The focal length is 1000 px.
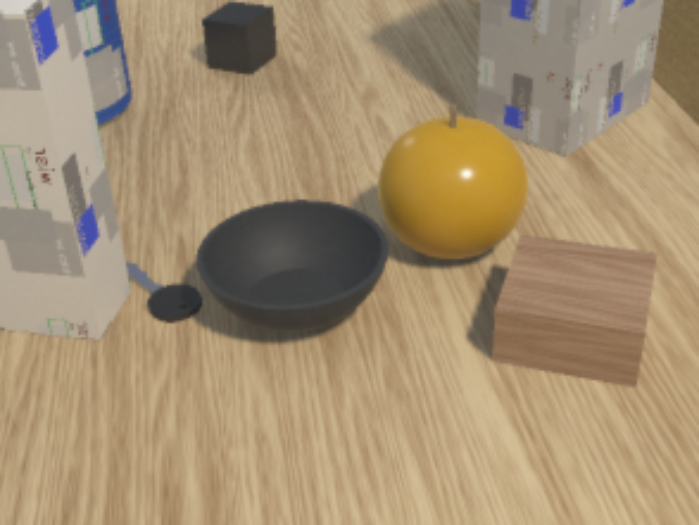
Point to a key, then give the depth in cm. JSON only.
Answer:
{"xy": [167, 298], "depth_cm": 47.0}

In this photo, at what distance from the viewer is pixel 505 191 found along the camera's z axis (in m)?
0.458

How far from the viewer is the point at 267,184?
56.1 centimetres

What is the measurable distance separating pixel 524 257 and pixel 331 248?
94 mm

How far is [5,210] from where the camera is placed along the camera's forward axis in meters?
0.416

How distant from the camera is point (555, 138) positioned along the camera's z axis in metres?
0.569

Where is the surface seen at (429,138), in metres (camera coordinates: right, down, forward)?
(0.036, -0.057, 0.463)

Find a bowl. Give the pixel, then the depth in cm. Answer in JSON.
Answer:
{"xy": [293, 262], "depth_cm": 48.6}

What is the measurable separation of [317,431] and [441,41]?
0.392 m

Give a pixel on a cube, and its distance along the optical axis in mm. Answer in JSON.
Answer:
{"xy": [241, 36], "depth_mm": 669}

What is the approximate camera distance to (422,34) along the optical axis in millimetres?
725

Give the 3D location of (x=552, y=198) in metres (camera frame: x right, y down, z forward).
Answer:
(0.106, -0.034, 0.536)

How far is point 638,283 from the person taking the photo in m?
0.425

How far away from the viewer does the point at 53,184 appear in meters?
0.403

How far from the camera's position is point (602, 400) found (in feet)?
1.345

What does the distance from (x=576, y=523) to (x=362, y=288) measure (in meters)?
0.128
